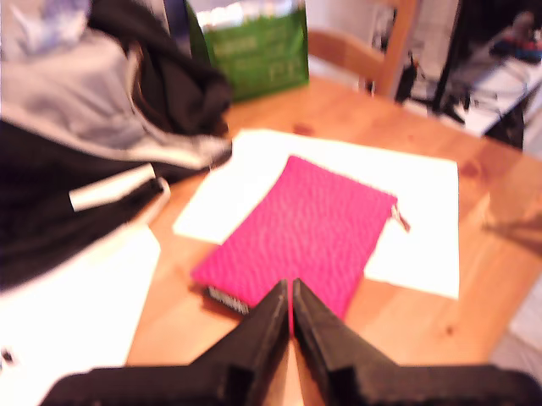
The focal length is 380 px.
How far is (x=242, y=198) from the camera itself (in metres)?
0.459

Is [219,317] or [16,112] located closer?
[219,317]

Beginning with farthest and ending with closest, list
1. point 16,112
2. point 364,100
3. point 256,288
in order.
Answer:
point 364,100 > point 16,112 > point 256,288

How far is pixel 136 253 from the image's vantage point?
40.1 centimetres

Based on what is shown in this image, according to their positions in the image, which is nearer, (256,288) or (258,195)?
(256,288)

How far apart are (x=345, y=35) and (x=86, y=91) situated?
50.1 centimetres

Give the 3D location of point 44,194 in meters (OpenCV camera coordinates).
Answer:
(-0.275, -0.015, 0.456)

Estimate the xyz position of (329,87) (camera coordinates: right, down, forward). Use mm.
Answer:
(91, -207, 660)

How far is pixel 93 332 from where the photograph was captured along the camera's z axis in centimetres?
33.7

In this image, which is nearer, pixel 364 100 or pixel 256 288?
pixel 256 288

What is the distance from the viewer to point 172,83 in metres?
0.514

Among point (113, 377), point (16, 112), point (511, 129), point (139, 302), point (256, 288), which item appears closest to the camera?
point (113, 377)

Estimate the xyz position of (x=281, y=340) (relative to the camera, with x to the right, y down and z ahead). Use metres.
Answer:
(0.001, 0.037, 0.106)

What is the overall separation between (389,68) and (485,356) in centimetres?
52.8

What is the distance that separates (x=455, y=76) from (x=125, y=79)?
1.324 metres

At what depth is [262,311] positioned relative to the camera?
105 millimetres

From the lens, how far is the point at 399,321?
33.9 cm

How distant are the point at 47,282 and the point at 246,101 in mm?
397

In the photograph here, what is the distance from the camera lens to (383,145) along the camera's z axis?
53.1 cm

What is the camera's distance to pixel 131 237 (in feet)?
1.363

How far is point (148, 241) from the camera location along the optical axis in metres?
0.412

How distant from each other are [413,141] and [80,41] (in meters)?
0.450

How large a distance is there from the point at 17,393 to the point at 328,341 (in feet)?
1.059
